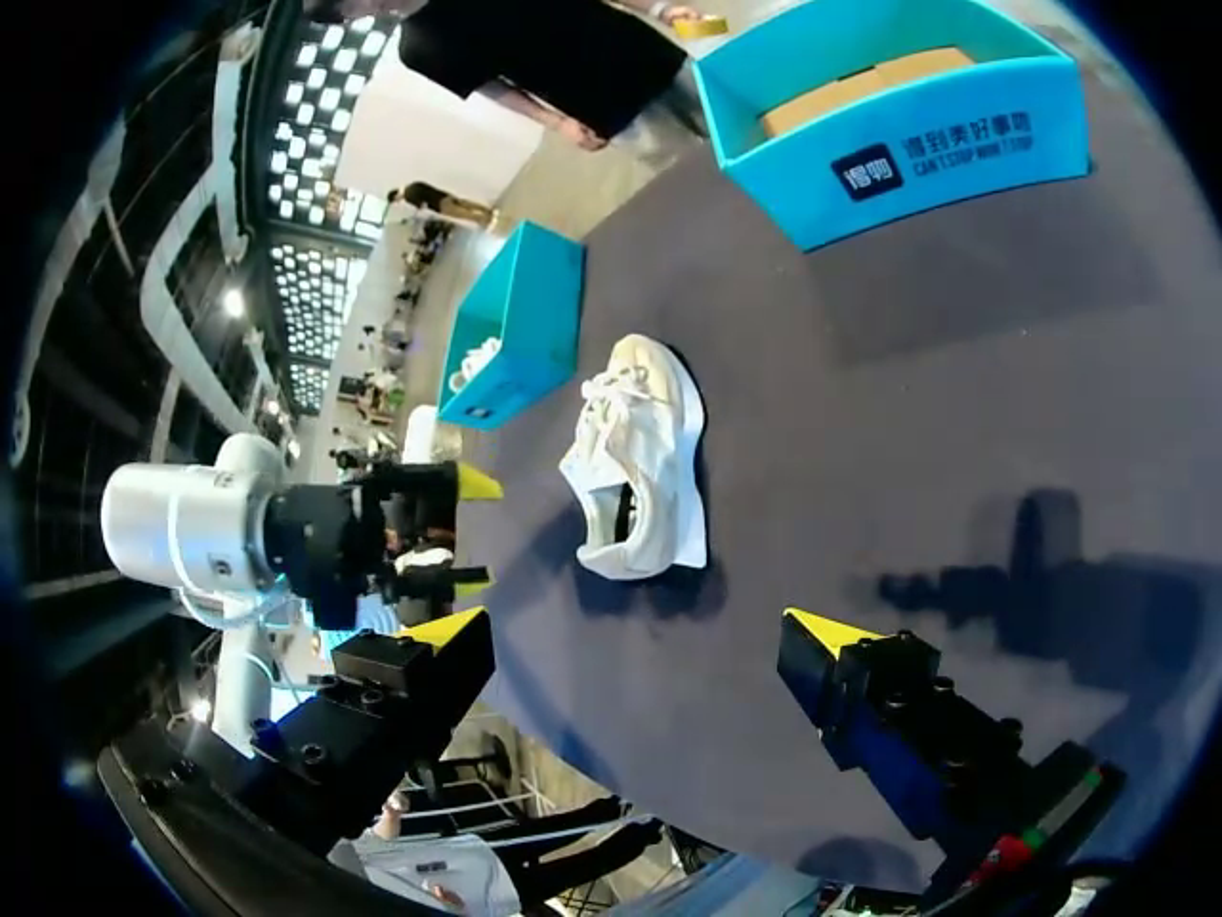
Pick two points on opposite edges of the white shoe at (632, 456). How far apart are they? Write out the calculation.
True span ~ 13.7 cm
Edges: (562, 459), (693, 455)
Span in the image = sqrt((693 - 562)**2 + (459 - 455)**2) = 131 px
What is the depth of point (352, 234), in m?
5.134
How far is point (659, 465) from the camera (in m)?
0.381
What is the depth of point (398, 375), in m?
6.516
